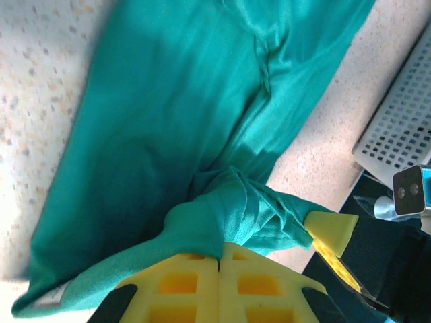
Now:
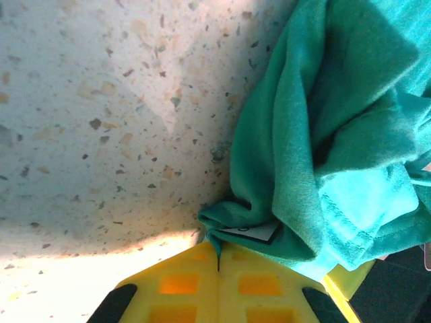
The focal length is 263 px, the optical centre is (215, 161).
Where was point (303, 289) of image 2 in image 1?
on the gripper
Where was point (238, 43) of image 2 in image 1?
[56, 114]
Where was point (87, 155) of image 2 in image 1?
out of view
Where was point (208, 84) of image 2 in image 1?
[45, 139]
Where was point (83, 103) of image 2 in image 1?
out of view
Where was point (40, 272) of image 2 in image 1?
out of view
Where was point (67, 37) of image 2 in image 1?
out of view
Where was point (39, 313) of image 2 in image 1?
out of view
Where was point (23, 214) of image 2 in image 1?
out of view
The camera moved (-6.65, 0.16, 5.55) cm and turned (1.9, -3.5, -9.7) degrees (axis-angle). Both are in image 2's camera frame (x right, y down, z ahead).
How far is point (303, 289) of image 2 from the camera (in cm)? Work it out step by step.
Match in image 1: it moves with the camera, so can't triangulate
Depth ≈ 6.1 cm
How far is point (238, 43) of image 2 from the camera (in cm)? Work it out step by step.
Match in image 1: (56, 114)
Lens distortion: small
Corrected for the turn = (56, 114) rotated by (-1.9, 3.5, 9.7) degrees = (87, 101)
Shift in x = 87 - 238 = -151 px
Pixels from centre = 87 - 215 = -128 px
Depth = (focal length × move right - pixels from centre × move ahead) / shift = (263 × (-6.65) - (-128) × 5.55) / (-151) = (-1748.95 - (-710.4)) / (-151) = -1038.55 / (-151) = 6.9 cm
